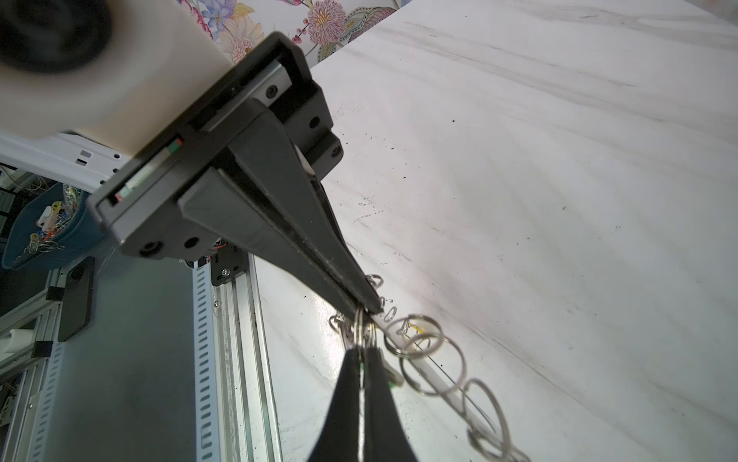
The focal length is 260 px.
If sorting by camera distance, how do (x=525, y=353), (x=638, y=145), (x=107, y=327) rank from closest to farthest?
(x=525, y=353), (x=638, y=145), (x=107, y=327)

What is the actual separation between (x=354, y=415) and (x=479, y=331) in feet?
0.89

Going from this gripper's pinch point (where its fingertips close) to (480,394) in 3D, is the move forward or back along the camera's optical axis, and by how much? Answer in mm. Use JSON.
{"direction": "forward", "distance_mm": 174}

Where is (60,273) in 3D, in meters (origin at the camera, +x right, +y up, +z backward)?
(-0.696, -0.122, -0.600)

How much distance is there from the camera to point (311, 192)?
0.10 m

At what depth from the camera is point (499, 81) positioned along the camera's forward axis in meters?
0.40

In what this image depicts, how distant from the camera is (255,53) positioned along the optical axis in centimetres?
10.6

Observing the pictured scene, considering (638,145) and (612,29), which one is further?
(612,29)

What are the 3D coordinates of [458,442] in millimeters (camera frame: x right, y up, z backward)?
(100, -212, -260)

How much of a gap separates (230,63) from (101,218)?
7.2cm

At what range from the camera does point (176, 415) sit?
0.38 meters

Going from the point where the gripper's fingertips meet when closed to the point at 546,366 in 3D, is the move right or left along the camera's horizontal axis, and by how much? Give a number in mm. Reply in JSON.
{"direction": "right", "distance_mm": 188}

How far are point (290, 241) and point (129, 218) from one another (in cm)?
5.6

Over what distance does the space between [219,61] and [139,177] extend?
0.167 ft

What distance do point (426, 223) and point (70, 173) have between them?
0.42m

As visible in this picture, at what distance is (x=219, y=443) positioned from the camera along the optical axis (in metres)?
0.34

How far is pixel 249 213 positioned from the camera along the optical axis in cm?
9.3

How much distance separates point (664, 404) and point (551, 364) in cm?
8.0

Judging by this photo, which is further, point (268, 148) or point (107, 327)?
point (107, 327)

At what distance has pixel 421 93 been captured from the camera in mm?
440

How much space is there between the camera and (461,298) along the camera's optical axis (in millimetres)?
306

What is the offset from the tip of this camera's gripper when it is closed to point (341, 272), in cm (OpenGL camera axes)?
(-0.6, 3.1, -0.2)

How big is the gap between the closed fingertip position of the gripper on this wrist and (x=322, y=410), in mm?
280

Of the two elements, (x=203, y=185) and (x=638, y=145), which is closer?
(x=203, y=185)

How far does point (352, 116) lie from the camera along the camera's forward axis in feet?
1.56

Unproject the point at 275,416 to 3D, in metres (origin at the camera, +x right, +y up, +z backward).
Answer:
(-0.107, -0.238, -0.330)

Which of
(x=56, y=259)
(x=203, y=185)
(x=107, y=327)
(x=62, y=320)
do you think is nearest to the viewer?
(x=203, y=185)
